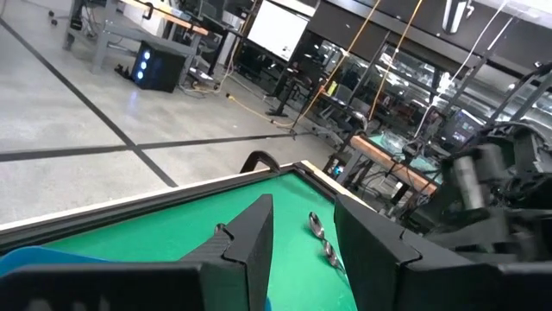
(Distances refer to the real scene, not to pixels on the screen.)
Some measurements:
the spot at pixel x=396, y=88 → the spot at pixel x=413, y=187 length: 286 cm.
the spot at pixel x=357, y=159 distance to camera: 210 cm.
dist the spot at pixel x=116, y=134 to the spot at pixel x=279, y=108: 297 cm.
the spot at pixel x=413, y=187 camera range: 184 cm.
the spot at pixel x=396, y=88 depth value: 425 cm.
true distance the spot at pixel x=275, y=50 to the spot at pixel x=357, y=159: 301 cm.
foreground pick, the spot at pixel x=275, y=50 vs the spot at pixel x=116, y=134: The spot at pixel x=116, y=134.
